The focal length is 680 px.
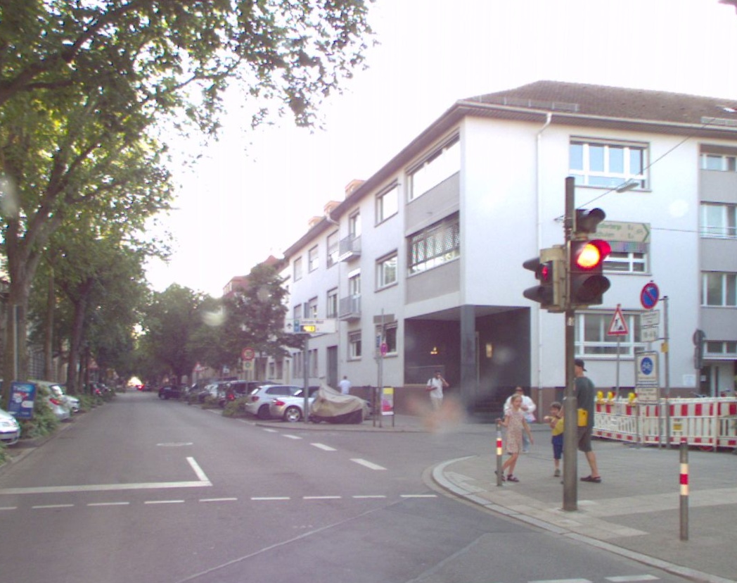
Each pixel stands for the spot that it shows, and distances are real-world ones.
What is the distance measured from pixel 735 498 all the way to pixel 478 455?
17.8 ft

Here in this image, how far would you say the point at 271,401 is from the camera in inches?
1073

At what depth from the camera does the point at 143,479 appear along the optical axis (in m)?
9.96

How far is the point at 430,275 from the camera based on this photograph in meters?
27.2

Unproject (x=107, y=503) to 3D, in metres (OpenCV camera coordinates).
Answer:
(-3.28, 2.58, 7.89)

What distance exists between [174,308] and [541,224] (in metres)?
42.8

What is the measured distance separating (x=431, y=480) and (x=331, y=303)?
3013cm

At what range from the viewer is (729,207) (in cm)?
2891

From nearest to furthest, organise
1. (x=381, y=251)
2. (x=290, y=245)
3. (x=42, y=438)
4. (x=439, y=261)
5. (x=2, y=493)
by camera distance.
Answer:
(x=2, y=493)
(x=42, y=438)
(x=439, y=261)
(x=381, y=251)
(x=290, y=245)

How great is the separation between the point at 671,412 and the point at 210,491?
11.0 m

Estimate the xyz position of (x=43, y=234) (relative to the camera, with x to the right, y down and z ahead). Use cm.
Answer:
(-884, -152, 1765)

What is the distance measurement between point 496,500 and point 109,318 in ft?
119

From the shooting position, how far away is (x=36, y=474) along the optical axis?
1041 cm

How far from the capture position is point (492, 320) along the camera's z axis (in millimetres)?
27438

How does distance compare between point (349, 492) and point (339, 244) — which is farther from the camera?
point (339, 244)

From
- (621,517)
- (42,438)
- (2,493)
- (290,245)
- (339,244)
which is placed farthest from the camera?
(290,245)

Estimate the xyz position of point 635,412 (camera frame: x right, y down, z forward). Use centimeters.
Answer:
(610, 289, 1682)

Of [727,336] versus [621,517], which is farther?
[727,336]

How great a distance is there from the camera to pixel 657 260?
26862 mm

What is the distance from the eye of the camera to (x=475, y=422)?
23.7 meters

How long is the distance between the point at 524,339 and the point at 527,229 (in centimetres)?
377

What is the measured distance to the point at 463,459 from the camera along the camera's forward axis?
12828 mm
